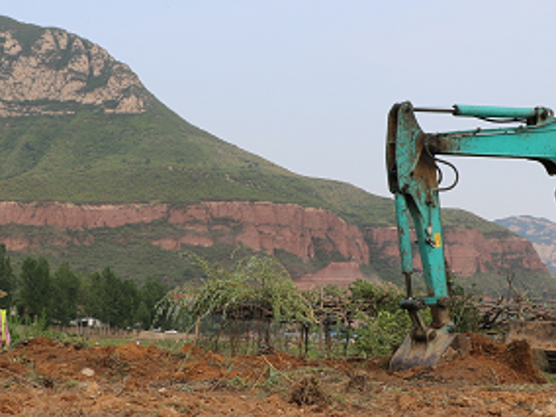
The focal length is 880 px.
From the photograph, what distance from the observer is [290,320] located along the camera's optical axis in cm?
1200

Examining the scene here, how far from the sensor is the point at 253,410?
20.8 ft

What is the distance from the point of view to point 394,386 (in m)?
8.23

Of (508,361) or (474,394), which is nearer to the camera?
(474,394)

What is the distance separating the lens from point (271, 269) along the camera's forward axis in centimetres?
1190

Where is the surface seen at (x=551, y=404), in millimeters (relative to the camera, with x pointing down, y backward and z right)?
(1564, -7079, 2168)

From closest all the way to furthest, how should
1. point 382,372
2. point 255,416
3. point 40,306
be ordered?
point 255,416, point 382,372, point 40,306

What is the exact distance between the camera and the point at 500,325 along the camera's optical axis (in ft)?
49.0

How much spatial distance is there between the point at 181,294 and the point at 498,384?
472 centimetres

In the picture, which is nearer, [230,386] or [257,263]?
[230,386]

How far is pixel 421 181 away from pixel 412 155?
1.02ft

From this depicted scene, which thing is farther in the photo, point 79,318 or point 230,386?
point 79,318

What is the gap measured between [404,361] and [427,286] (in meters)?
0.84

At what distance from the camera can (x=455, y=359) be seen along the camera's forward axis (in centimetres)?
936

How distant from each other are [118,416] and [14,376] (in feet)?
7.00

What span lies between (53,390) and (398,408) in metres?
2.72

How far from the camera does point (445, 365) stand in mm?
9136

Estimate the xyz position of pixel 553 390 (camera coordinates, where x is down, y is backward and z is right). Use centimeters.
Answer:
(178, -866, 267)

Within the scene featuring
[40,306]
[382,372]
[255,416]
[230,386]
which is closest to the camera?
[255,416]

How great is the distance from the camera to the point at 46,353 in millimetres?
9177

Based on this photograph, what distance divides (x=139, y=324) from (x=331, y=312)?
1667 inches

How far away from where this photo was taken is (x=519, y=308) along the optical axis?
596 inches

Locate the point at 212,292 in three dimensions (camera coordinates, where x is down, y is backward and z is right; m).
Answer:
(1.13, -11.69, -0.88)
